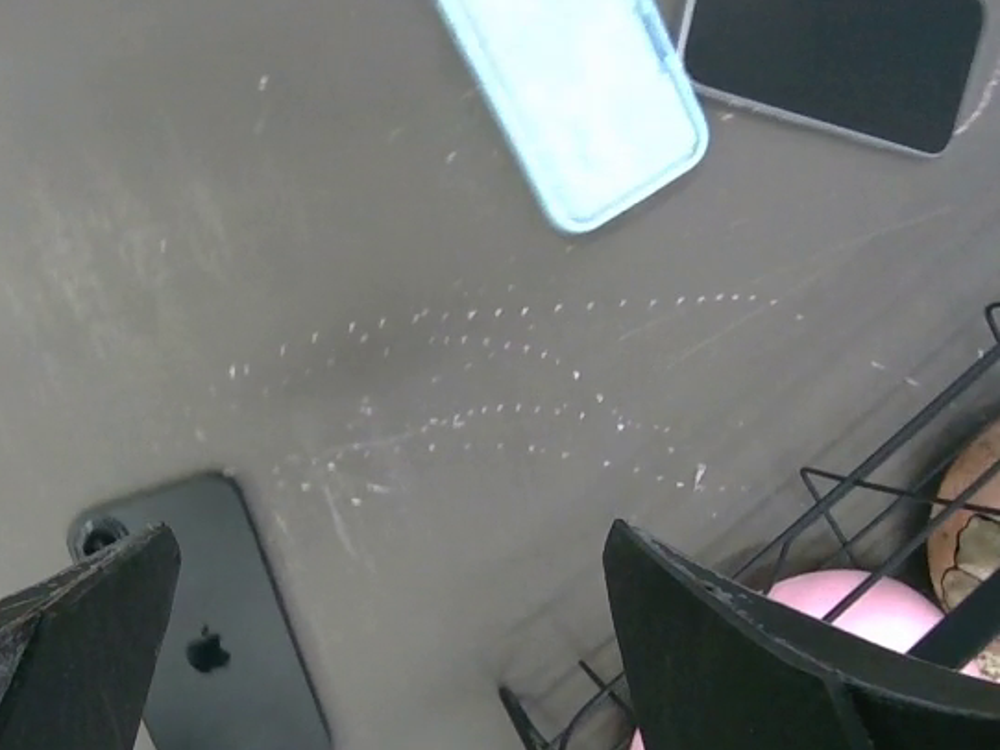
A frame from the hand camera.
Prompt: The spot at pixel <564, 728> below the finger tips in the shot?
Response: Yes.

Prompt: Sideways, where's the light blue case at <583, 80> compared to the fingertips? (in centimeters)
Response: Should be 7.6 cm right.

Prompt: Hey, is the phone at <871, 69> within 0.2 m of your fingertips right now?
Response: no

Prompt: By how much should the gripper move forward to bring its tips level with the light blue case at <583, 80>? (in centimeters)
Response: 22.4 cm forward.

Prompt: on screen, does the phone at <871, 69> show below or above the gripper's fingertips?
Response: The phone at <871, 69> appears above the gripper's fingertips in the photo.

